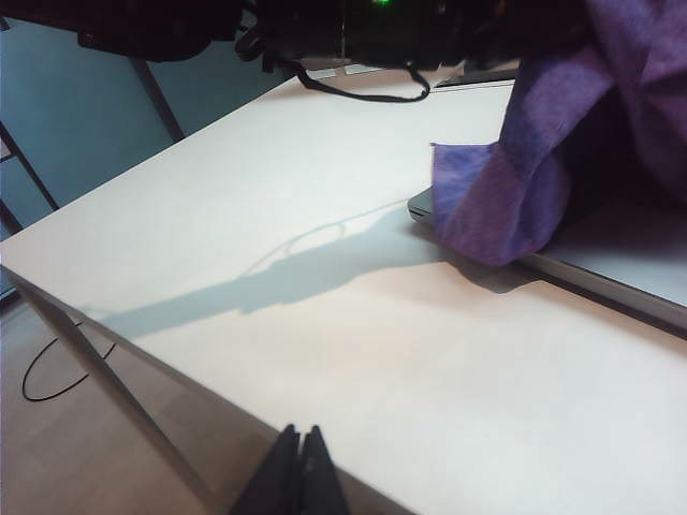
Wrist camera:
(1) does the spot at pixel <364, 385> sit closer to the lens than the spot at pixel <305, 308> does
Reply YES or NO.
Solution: YES
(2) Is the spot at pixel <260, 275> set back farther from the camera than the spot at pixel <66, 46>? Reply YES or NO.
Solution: NO
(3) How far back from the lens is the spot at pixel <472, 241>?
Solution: 33.2 centimetres
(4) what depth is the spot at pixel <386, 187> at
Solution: 51.6 centimetres
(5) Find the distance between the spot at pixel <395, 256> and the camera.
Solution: 40.0 centimetres
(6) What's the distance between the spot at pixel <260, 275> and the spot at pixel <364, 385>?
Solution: 18.7 centimetres
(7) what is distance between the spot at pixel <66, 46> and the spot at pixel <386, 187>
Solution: 271.7 centimetres
